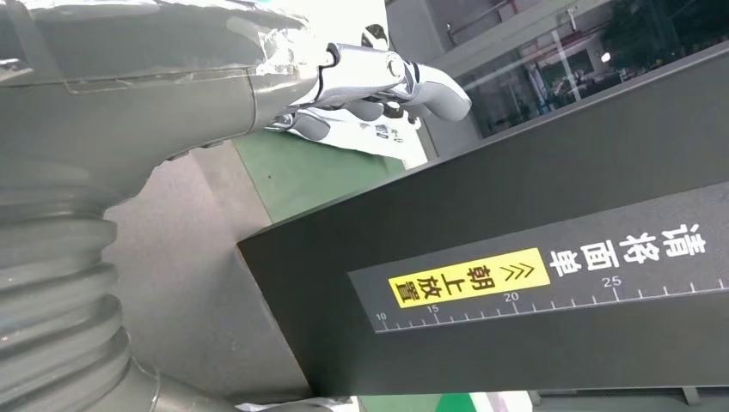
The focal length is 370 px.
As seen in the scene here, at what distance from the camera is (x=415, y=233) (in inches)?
7.69

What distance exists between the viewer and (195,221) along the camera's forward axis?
0.791ft

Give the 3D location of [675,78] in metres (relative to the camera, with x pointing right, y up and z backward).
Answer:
(0.109, 0.047, -0.130)

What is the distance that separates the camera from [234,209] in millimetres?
269

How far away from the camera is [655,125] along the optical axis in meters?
0.136

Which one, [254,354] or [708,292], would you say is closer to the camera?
[708,292]

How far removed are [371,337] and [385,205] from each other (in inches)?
3.49

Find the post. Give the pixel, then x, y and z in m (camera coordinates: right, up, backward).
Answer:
(516, 257), at (0.070, -0.023, -0.174)

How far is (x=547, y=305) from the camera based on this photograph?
0.174 m

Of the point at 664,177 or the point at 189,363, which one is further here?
the point at 189,363

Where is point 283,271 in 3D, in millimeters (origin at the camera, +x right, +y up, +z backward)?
(-57, -42, -250)

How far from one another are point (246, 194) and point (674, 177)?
25.5cm

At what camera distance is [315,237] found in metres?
0.228

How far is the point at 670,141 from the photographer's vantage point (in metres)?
0.135

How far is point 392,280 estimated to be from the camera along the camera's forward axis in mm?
211

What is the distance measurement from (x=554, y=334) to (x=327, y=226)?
0.132 m
